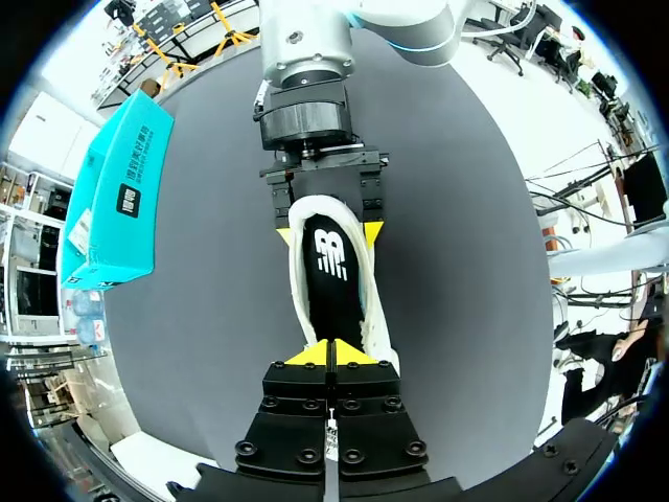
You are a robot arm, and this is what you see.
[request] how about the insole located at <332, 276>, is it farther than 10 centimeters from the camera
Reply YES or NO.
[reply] YES
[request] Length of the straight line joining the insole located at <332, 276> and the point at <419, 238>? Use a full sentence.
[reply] The insole located at <332, 276> and the point at <419, 238> are 12.5 centimeters apart.
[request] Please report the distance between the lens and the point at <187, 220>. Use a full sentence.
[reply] The estimated depth of the point at <187, 220> from the camera is 32.1 centimeters.
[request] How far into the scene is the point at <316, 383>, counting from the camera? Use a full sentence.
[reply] The point at <316, 383> is at a depth of 7.3 centimeters.
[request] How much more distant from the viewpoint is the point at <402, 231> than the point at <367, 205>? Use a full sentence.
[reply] Depth-wise, the point at <402, 231> exceeds the point at <367, 205> by 6.1 centimeters.
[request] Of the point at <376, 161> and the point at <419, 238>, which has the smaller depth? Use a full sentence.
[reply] Comparing how far the point at <376, 161> and the point at <419, 238> are from the camera, the nearer is the point at <376, 161>.
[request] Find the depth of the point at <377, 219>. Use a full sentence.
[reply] The distance from the camera to the point at <377, 219> is 21.8 centimeters.
